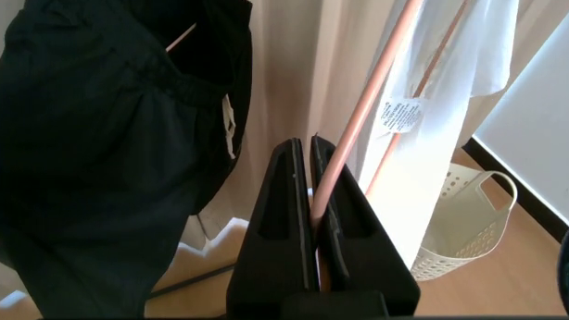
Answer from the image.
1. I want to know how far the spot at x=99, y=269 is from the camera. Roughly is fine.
34 cm
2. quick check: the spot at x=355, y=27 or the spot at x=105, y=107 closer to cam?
the spot at x=105, y=107
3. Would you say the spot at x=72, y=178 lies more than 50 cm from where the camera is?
no
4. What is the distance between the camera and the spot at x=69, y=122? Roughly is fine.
26 cm
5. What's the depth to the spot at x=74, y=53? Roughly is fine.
25 cm
